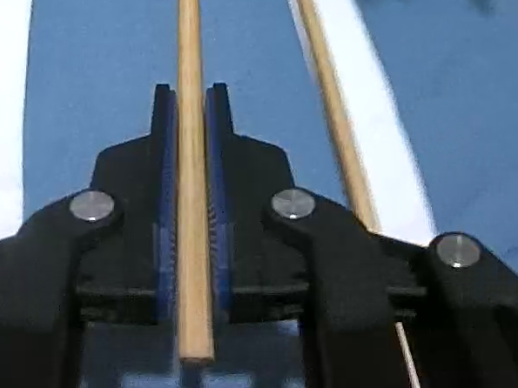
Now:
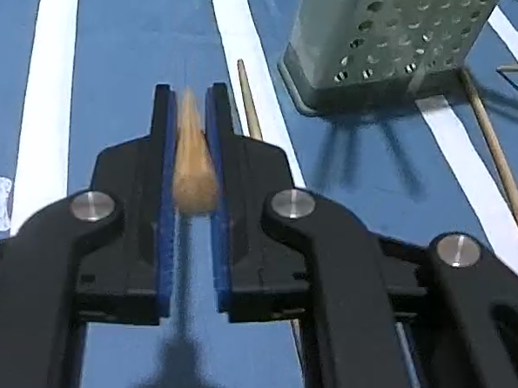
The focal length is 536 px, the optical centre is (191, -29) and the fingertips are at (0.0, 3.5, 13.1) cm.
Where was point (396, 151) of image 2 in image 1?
out of view
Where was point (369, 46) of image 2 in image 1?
out of view
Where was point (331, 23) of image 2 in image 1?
out of view
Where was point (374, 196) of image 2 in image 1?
[434, 7]
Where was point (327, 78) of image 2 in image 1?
out of view
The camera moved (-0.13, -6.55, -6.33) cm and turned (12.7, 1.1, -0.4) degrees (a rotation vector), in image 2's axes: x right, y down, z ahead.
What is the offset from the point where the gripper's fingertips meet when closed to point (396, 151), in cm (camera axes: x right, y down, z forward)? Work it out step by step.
Same point in image 1: out of view, so can't triangulate
Depth: about 31.6 cm
Right of the camera: about 13.3 cm
Down from the camera: about 11.7 cm
From the fingertips = (right, down, depth) - fingertips = (13.3, 11.7, 31.6) - (0.0, 3.5, 13.1) = (13.3, 8.2, 18.5) cm
Would the fingertips close on that exact spot? no
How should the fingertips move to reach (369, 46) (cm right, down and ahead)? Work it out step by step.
Same point in image 1: out of view, so can't triangulate
Depth: about 31.2 cm
Right of the camera: about 10.9 cm
Down from the camera: about 4.6 cm
From the fingertips = (right, down, depth) - fingertips = (10.9, 4.6, 31.2) - (0.0, 3.5, 13.1) = (10.9, 1.1, 18.1) cm
Would the fingertips close on that exact spot? no
